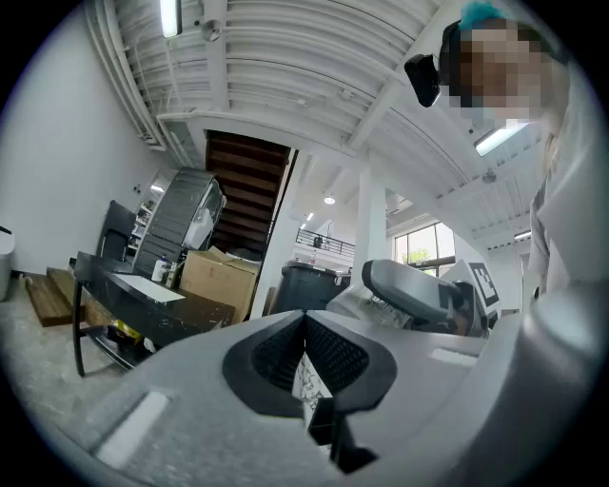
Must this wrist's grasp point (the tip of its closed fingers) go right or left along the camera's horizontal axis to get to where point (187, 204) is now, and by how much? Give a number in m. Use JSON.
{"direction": "left", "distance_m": 1.197}

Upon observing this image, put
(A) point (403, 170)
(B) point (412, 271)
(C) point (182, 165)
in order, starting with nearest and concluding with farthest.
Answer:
(B) point (412, 271) < (A) point (403, 170) < (C) point (182, 165)

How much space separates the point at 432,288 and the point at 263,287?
4.093 feet

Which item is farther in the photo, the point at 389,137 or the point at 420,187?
the point at 420,187

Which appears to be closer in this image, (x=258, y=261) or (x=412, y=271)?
(x=412, y=271)

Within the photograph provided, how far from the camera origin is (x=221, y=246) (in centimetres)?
294.3

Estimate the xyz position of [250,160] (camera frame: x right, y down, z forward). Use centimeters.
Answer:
(-81.5, -125.4, 196.9)

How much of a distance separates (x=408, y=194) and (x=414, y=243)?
19.805 ft

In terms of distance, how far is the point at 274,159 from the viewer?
76.64 inches

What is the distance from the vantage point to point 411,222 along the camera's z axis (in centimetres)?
596.3

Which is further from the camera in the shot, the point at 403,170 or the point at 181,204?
the point at 403,170

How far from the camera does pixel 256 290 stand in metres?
1.18

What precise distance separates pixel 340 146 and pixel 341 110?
1.420 ft

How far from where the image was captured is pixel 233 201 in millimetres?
2447

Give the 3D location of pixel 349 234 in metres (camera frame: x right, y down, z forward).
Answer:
(2.014, -0.300, 6.089)

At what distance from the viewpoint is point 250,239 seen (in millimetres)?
2998

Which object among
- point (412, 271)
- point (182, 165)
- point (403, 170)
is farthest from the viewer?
point (182, 165)

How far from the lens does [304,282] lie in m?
1.38

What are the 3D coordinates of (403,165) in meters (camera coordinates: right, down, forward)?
(1.472, -1.109, 1.711)

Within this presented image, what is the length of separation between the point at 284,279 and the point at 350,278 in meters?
0.72

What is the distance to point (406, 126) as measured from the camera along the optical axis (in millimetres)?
1196

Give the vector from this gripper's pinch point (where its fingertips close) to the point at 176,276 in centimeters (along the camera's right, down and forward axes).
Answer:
(-94.7, 20.6, 73.0)

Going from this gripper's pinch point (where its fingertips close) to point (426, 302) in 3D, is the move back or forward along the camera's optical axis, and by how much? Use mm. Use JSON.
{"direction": "back", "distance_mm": 29}

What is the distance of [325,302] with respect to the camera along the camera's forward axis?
138.5cm

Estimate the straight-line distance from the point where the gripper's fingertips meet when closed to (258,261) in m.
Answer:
2.02

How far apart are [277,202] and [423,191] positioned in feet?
8.51

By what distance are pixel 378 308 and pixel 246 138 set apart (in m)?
2.46
